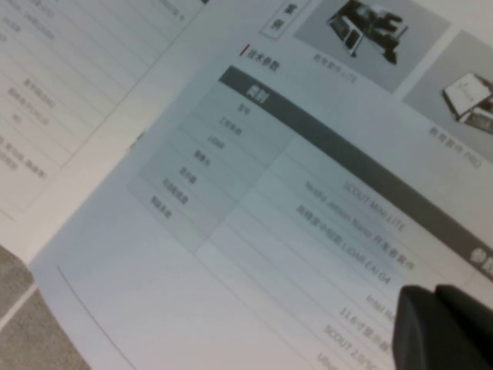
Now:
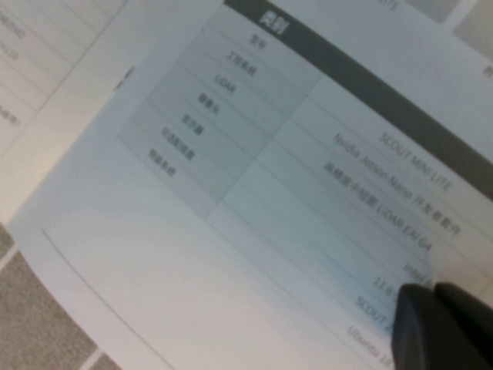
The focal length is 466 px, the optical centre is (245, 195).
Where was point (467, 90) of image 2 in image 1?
[414, 146]
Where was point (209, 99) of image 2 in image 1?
[203, 154]
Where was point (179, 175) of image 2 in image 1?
[175, 217]
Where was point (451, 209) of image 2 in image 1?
[403, 245]
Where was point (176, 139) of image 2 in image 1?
[174, 188]
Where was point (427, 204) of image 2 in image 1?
[385, 243]
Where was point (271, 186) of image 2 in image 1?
[254, 228]
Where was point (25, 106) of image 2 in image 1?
[53, 163]
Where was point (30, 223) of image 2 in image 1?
[51, 262]
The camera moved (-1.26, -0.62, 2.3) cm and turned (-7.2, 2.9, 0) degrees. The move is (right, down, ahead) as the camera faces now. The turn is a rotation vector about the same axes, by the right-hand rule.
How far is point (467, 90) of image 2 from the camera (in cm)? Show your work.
Same point in image 1: (414, 146)
Lens distortion: small
With the camera's turn undone = (414, 146) rotated by (7.2, -2.9, 0) degrees = (391, 87)
Disparity in x = 391 - 467 = -76 px
Pixels from centre = 391 - 245 = 146 px
Depth = (focal length × move right - pixels from centre × move ahead) / disparity = (466 × (-1.26) - 146 × 2.3) / (-76) = (-587.16 - 335.8) / (-76) = -922.96 / (-76) = 12.1 cm
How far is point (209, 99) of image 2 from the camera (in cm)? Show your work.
Same point in image 1: (203, 154)
Lens distortion: small
With the camera's turn undone = (203, 154) rotated by (7.2, -2.9, 0) degrees = (178, 94)
Disparity in x = 178 - 209 = -31 px
Pixels from centre = 178 - 245 = -67 px
Depth = (focal length × move right - pixels from centre × move ahead) / disparity = (466 × (-1.26) - (-67) × 2.3) / (-31) = (-587.16 - (-154.1)) / (-31) = -433.06 / (-31) = 14.0 cm
